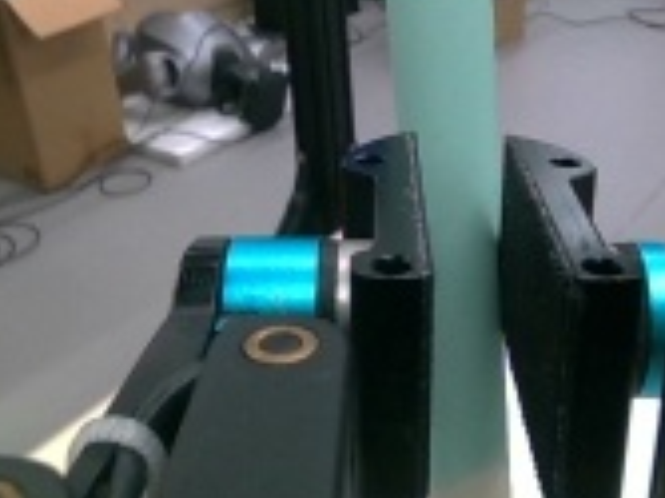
### Pixel column 388, row 476 is how far from the camera?
The scene depth at pixel column 388, row 476 is 8 cm.

### Which is nearest the camera out of pixel column 37, row 416 and pixel column 571, row 85?
Between pixel column 571, row 85 and pixel column 37, row 416, the nearer to the camera turns out to be pixel column 37, row 416.

### Guess how far pixel column 125, row 69 is from the lens.
Along the camera's viewing axis, pixel column 125, row 69 is 248 cm out.

### Is pixel column 189, row 57 or pixel column 396, row 284 the nearer one?
Between pixel column 396, row 284 and pixel column 189, row 57, the nearer to the camera turns out to be pixel column 396, row 284.

### distance camera pixel column 113, row 93
Pixel column 113, row 93 lies at roughly 230 cm from the camera.

